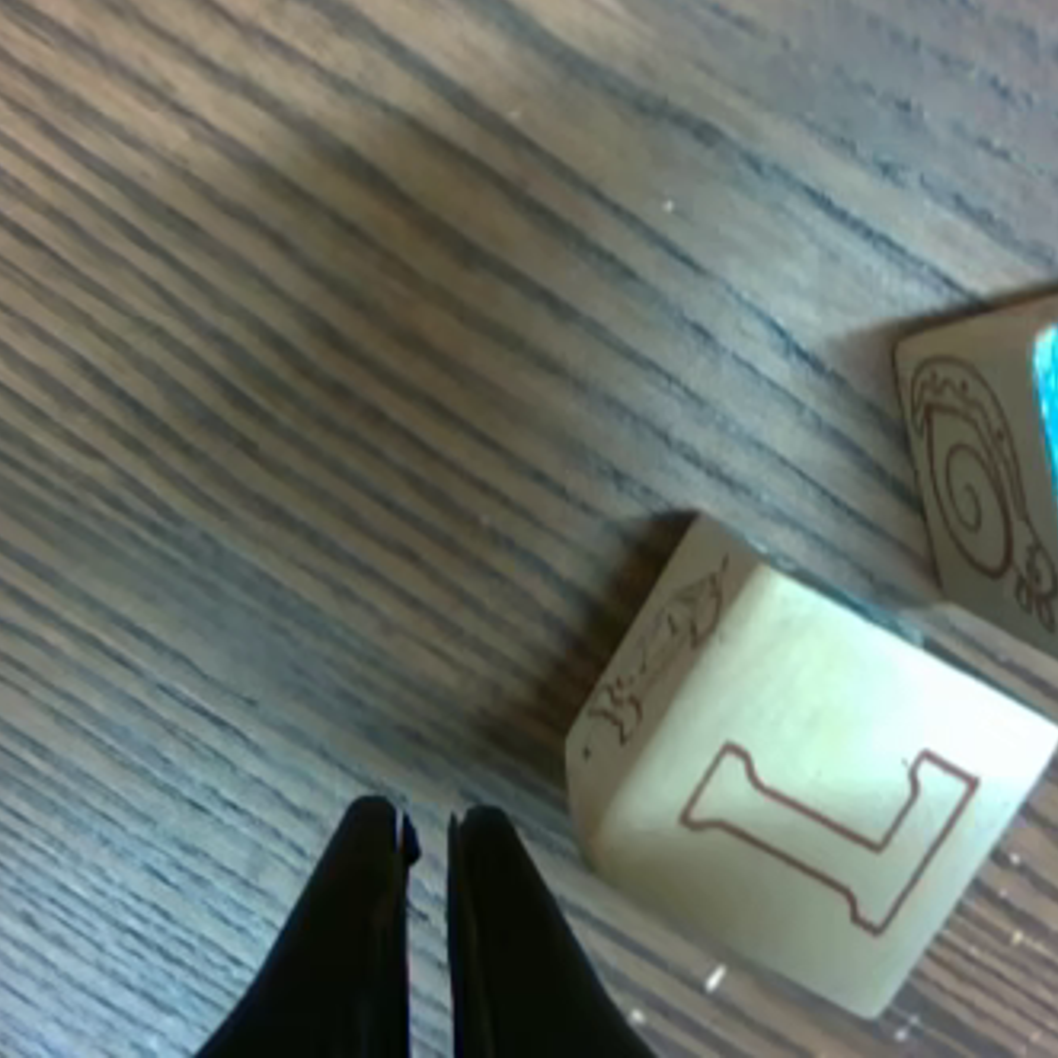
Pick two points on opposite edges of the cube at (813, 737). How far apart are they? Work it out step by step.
Physical size ≈ 3.0 cm
Edges: (697, 932), (879, 628)
Size in the image = √((879 − 697)² + (932 − 628)²) = 354 px
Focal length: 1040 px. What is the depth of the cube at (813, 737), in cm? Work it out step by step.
Distance from the camera = focal length × physical size ÷ size in the image = 1040 × 3.0 ÷ 354 = 8.8 cm
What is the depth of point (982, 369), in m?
0.089
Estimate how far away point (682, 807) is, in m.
0.086
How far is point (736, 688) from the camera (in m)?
0.085
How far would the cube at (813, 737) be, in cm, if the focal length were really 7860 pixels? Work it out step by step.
Distance from the camera = focal length × physical size ÷ size in the image = 7860 × 3.0 ÷ 354 = 66.6 cm
